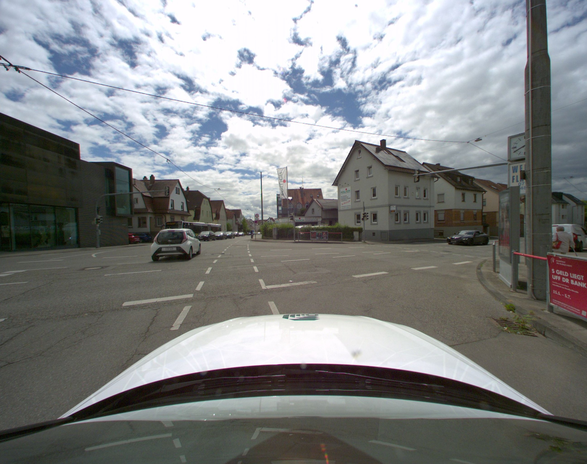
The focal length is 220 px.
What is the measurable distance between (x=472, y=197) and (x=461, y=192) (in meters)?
3.27

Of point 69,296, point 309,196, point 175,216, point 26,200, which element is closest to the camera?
point 69,296

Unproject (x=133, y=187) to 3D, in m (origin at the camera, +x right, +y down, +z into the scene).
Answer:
(-25.72, -6.65, 34.44)

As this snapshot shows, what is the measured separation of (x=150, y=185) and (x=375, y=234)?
38033mm

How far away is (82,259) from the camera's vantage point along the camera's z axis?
1040 centimetres

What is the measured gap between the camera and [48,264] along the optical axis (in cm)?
886

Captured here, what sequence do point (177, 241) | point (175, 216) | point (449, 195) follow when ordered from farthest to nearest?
point (175, 216), point (449, 195), point (177, 241)

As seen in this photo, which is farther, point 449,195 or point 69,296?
point 449,195

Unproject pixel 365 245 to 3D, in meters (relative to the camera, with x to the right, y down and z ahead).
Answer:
(5.73, 1.25, 18.54)

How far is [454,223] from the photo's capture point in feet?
108

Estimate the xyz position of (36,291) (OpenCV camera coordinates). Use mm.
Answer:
(-5962, 1367, 5018)

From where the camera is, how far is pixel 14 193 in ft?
52.9

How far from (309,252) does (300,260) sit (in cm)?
292

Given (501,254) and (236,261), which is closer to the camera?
(501,254)

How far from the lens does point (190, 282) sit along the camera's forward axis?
586cm

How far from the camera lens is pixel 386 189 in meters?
25.6

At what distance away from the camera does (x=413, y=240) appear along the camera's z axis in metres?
25.4

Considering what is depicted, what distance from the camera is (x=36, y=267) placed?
8.13 meters

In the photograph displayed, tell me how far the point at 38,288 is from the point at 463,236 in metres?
25.8

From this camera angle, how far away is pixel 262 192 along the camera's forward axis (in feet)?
122

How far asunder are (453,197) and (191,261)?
121 feet

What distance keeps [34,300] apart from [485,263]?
14493 mm

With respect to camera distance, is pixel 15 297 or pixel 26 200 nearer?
pixel 15 297
